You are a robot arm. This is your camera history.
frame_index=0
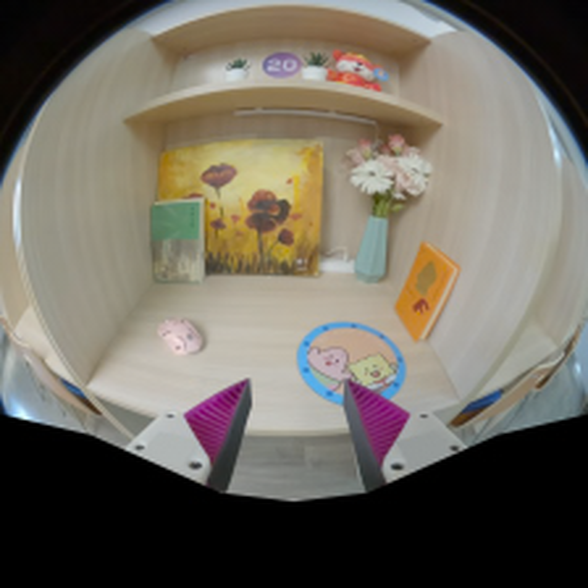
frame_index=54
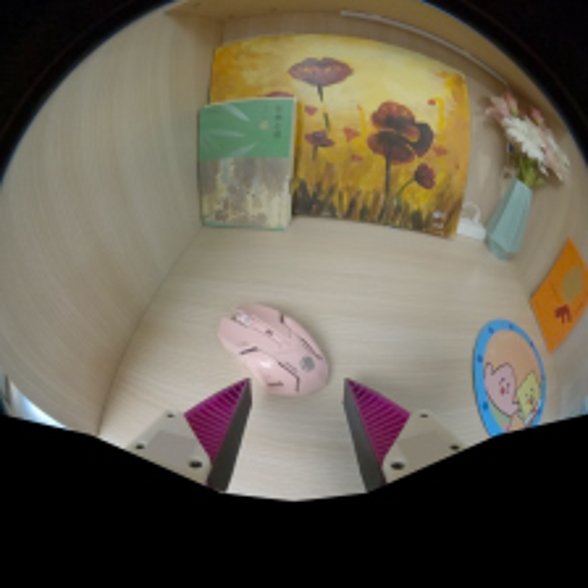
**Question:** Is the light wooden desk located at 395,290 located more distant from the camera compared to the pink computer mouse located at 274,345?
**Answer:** Yes.

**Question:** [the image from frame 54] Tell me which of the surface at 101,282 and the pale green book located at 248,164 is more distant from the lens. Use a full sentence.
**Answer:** Of the surface at 101,282 and the pale green book located at 248,164, the more distant from the viewpoint is the pale green book located at 248,164.

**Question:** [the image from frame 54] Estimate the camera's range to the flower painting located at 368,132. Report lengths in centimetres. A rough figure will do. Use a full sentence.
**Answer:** The flower painting located at 368,132 sits 30 centimetres from the camera.

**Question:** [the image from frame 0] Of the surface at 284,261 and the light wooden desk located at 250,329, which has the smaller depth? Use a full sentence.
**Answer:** Comparing the surface at 284,261 and the light wooden desk located at 250,329, the smaller distance from the camera belongs to the light wooden desk located at 250,329.

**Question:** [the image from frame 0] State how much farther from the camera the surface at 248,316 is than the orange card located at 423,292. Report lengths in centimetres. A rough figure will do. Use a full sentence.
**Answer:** The surface at 248,316 is more remote from the camera than the orange card located at 423,292 by 8 centimetres.

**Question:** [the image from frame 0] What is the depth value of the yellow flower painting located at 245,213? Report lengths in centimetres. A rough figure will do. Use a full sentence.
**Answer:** From the look of it, the yellow flower painting located at 245,213 is 60 centimetres from the camera.

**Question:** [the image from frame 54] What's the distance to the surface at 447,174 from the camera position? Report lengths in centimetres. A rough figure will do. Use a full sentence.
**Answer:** Seen from the camera, the surface at 447,174 lies at a depth of 31 centimetres.

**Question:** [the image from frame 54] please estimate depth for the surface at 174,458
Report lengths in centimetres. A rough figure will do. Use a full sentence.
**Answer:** The range from the camera to the surface at 174,458 is 6 centimetres.

